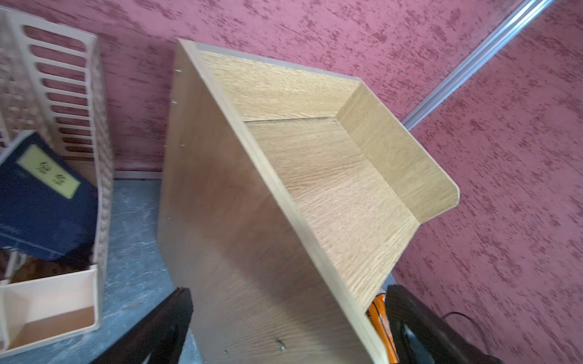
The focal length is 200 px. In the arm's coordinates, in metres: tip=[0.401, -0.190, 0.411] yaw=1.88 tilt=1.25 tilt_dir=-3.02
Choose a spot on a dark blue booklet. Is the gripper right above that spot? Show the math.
Dark blue booklet: at (47, 196)
Going straight down, the gripper lands at: (232, 326)
Gap right in the image ≈ -0.245 m
Gap up in the image ≈ 0.158 m
Image right, in the arm's axes = (cos(yaw), sin(yaw)) = (cos(1.88), sin(1.88)) = (-0.304, 0.953)
Image up, in the arm's axes = (-sin(yaw), cos(yaw)) = (-0.953, -0.304)
Move = gap right × image right + gap up × image up = -0.245 × (-0.304, 0.953) + 0.158 × (-0.953, -0.304) = (-0.076, -0.282) m
Goal = tip + move = (0.401, -0.190) + (-0.076, -0.282) = (0.325, -0.472) m
Distance to move = √((-0.076)² + (-0.282)²) = 0.292 m
Lined up (within 0.02 m)? 0.292 ≥ 0.02, so no
